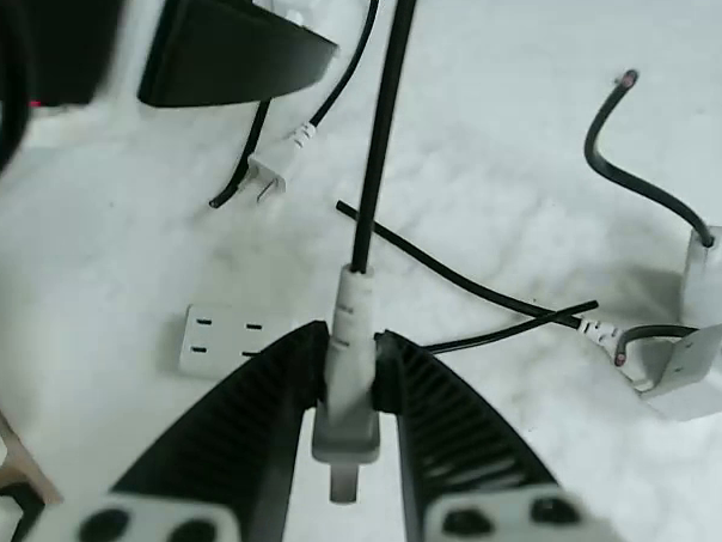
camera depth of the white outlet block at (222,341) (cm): 25.1
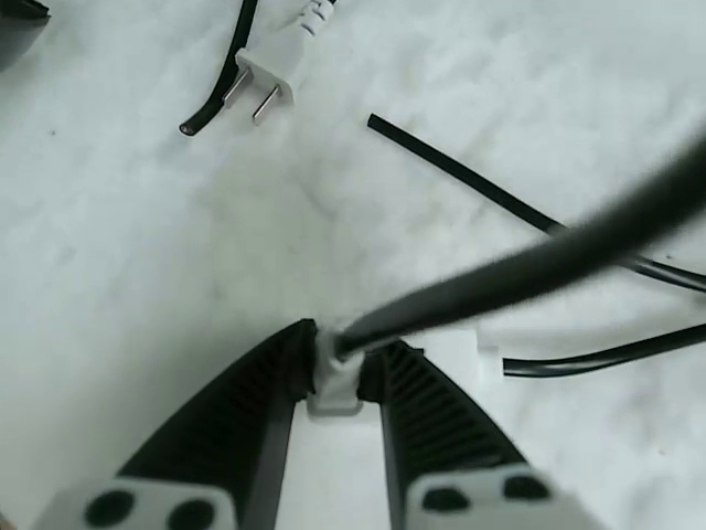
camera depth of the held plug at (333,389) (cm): 12.5
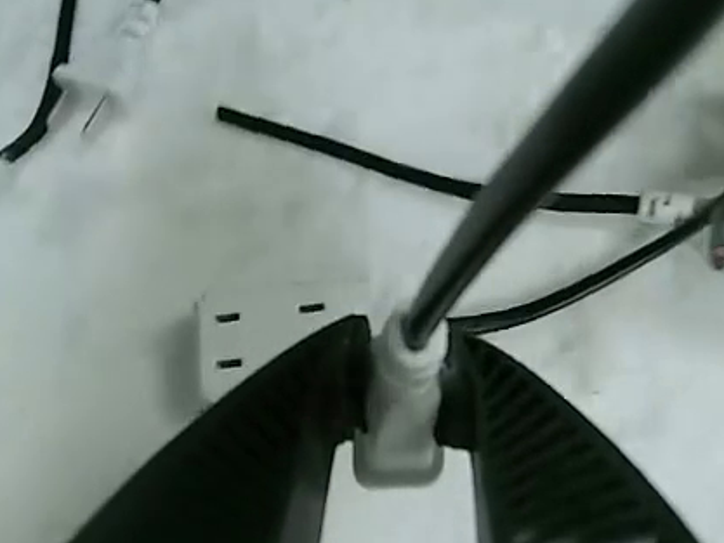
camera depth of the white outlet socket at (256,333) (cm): 22.5
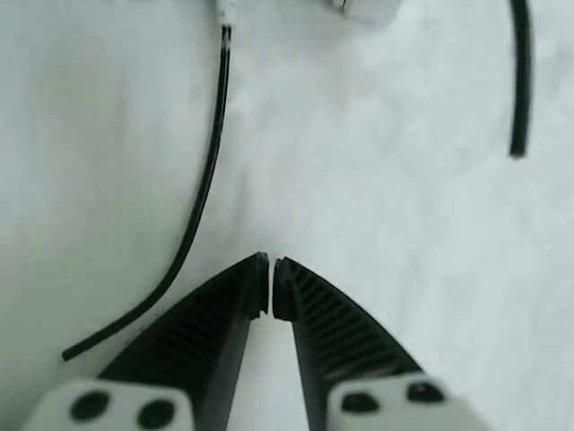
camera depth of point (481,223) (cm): 14.7
